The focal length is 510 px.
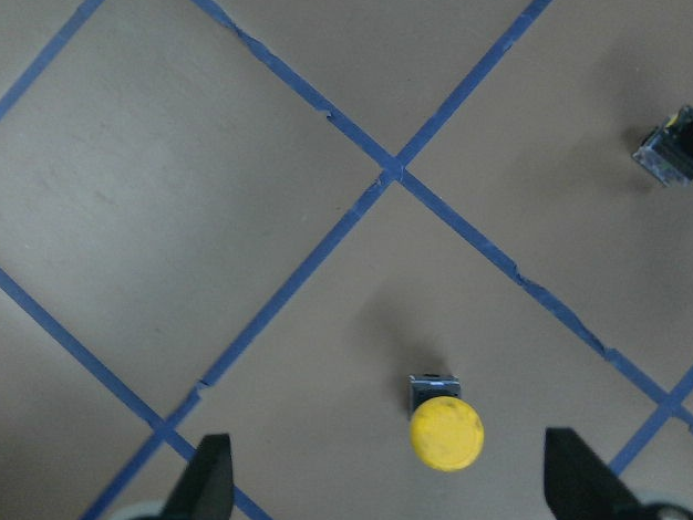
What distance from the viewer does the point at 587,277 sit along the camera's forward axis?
0.342 meters

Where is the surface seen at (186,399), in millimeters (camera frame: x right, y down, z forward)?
(-110, 97, 356)

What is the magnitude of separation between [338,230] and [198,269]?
0.100 metres

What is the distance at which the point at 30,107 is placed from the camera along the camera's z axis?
0.367m

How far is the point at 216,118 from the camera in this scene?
0.359 meters

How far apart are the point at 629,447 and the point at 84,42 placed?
46.6 cm

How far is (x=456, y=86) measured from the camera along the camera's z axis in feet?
1.147

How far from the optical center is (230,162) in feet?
1.173

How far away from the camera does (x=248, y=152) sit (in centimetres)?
35.7

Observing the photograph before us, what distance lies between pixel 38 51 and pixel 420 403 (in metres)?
0.360

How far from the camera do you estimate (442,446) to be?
0.880ft

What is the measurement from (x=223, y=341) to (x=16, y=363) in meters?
0.150

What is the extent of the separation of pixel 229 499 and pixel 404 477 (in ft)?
0.754

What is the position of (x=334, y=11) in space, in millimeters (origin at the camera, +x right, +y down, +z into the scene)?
(-8, -172, 356)

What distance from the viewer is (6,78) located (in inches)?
14.49

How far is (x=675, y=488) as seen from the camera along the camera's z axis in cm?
33.6

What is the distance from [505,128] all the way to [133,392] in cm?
31.3

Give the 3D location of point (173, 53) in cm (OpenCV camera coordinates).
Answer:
(-12.2, -14.5, 36.2)
